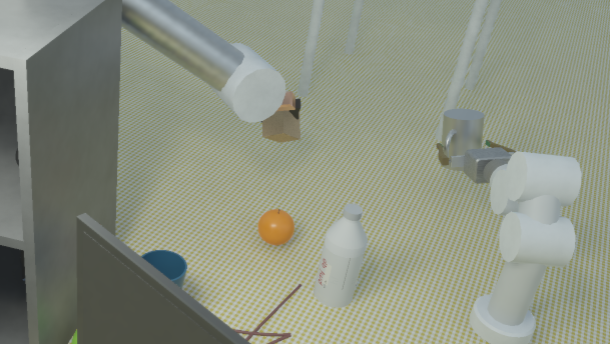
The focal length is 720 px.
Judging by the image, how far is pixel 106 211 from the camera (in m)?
1.099

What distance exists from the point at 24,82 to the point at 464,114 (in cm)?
99.9

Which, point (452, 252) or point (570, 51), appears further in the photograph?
point (570, 51)

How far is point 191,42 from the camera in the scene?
1.144 meters

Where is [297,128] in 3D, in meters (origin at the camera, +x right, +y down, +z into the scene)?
(-0.015, -0.090, 1.488)

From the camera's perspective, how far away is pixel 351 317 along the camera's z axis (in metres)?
1.205

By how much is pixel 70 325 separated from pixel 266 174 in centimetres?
61.3

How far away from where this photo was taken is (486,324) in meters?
1.199

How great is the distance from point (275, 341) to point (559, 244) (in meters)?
0.458

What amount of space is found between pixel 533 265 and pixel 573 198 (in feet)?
0.393

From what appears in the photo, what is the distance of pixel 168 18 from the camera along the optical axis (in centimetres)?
112.2

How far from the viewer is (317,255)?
1.334m

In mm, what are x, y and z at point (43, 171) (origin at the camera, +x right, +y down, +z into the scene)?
(-307, -1, 825)

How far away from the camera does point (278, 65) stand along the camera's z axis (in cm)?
206.7

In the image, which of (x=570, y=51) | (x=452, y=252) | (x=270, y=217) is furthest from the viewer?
(x=570, y=51)

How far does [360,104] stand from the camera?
192.8 centimetres
